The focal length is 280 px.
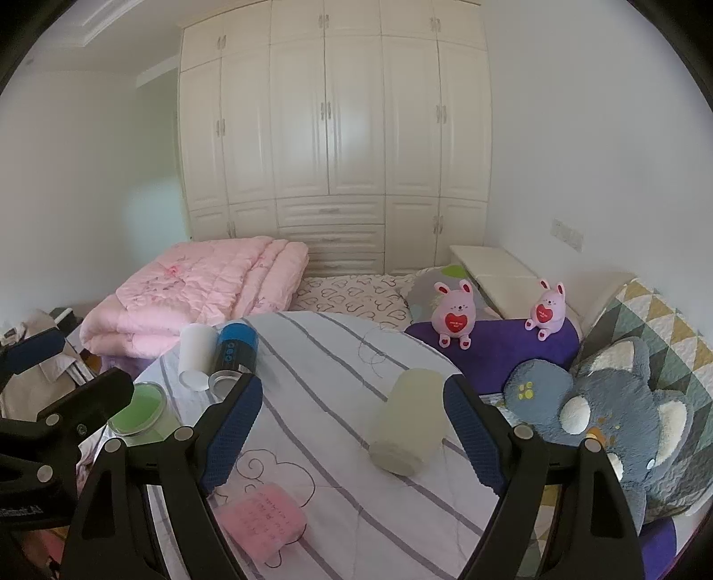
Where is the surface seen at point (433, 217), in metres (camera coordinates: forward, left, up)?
(1.855, -0.592, 0.640)

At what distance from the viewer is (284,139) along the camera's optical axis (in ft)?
5.262

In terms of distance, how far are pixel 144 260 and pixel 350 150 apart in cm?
231.9

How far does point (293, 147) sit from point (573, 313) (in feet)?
6.217

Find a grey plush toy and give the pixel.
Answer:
(614, 415)

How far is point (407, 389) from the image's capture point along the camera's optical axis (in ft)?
0.914

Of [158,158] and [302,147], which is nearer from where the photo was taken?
[302,147]

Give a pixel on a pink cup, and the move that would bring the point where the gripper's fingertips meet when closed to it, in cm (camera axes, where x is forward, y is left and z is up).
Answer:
(263,519), offset (3.5, 7.2, -13.6)

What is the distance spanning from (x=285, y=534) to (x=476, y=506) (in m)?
0.186

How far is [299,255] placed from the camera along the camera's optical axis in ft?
4.857

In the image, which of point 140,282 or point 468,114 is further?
point 468,114

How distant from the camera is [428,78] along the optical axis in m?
1.336

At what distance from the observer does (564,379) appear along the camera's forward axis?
1.750 feet

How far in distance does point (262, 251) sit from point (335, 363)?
1.157m

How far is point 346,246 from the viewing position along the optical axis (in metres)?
2.000

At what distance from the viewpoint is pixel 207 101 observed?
1400mm

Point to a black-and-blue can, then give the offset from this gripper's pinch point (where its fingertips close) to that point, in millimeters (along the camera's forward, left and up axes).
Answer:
[234, 354], offset (211, 157, -28)

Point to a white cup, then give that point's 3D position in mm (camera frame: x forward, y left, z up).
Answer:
(195, 354), at (345, 223, -70)

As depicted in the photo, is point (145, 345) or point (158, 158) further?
point (158, 158)

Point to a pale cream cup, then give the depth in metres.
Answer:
(408, 423), 0.244 metres

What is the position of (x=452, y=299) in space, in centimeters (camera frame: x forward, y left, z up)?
(63.0, -24.3, 1.5)

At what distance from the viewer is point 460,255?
1469mm
